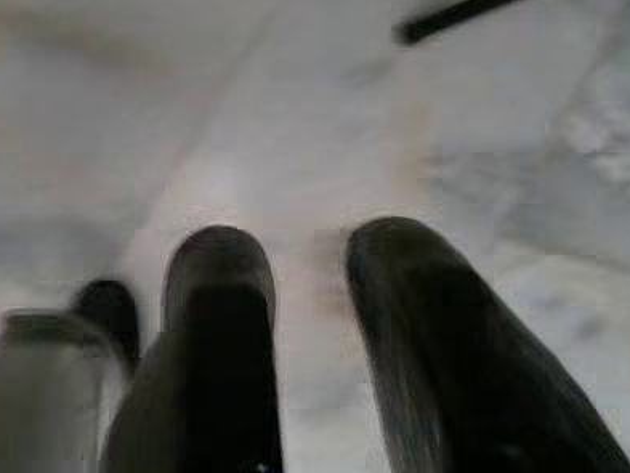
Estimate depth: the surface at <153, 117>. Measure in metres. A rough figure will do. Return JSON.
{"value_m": 0.63}
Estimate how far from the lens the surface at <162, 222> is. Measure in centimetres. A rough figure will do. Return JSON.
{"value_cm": 63}
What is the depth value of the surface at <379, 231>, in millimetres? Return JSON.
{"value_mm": 100}
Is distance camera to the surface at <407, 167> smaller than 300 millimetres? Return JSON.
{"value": false}
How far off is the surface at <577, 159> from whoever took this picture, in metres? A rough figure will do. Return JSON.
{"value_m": 0.74}
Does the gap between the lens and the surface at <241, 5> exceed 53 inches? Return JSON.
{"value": false}
